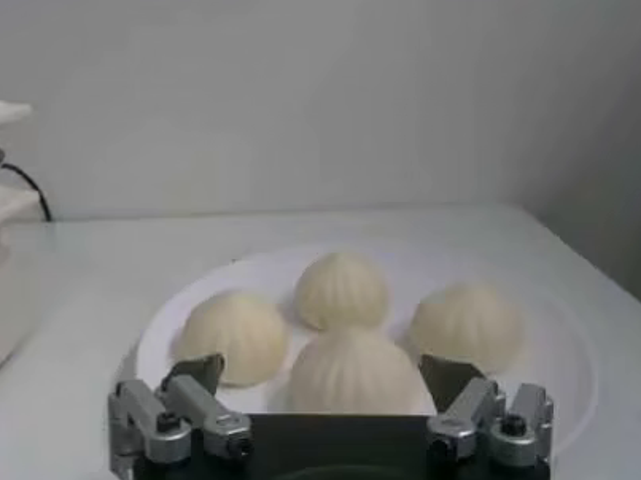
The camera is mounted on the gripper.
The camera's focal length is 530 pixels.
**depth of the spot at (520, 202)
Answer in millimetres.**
About 720 mm.

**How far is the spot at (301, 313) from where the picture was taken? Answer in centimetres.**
About 42.8 cm from the camera.

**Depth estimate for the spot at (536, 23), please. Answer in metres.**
About 0.625 m from the camera.

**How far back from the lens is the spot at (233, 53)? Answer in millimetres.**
It's about 617 mm away.

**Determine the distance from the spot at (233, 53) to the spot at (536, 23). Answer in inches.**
It comes to 14.0 in.

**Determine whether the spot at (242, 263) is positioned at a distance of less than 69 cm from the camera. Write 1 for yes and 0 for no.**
1

